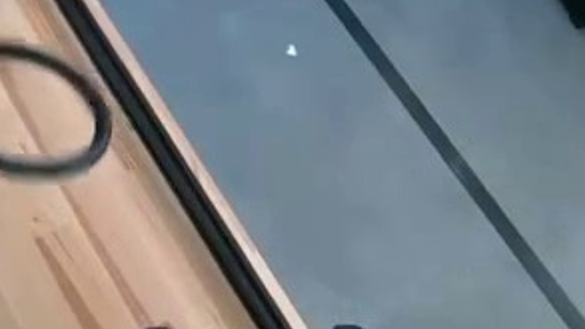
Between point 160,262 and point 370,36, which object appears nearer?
point 160,262

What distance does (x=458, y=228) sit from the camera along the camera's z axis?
1.96m

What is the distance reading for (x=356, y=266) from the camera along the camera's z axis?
1743 millimetres

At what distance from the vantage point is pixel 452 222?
1.97 metres

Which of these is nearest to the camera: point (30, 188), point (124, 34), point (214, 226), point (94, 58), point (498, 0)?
point (30, 188)

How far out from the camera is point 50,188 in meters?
0.57

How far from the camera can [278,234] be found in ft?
5.58

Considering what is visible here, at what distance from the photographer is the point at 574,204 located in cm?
221.8

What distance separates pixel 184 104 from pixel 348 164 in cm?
50.0

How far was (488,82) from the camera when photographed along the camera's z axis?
2.39m

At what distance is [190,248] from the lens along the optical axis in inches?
23.68

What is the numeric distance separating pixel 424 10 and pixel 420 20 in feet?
0.20

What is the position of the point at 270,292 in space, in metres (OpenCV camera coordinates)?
(-0.021, 0.118, 0.598)

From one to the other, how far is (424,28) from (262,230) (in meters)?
1.10

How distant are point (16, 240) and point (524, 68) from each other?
7.421ft

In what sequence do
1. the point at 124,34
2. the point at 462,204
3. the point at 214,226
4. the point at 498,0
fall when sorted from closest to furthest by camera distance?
1. the point at 214,226
2. the point at 124,34
3. the point at 462,204
4. the point at 498,0

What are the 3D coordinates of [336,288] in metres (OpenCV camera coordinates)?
(0.109, 0.318, 1.678)

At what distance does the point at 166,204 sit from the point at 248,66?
1419mm

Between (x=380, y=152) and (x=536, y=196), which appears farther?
(x=536, y=196)

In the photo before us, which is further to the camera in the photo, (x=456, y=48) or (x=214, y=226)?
(x=456, y=48)

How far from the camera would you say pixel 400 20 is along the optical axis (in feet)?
7.86

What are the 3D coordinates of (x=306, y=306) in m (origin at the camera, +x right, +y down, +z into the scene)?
(0.033, 0.352, 1.614)

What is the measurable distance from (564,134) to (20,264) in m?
2.19
